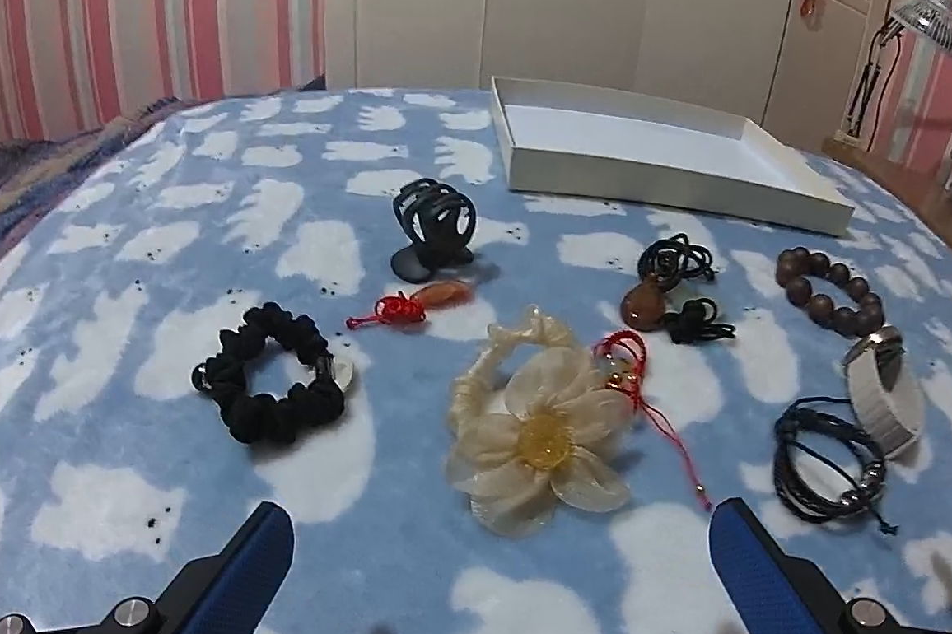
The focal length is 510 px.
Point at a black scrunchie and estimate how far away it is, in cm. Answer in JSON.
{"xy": [262, 417], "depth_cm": 17.8}
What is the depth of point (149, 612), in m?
0.06
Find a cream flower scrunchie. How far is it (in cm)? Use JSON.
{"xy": [537, 454], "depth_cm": 17.6}
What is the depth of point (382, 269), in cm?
27.7
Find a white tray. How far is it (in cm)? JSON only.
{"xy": [564, 138], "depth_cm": 46.5}
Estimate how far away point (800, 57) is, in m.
1.06
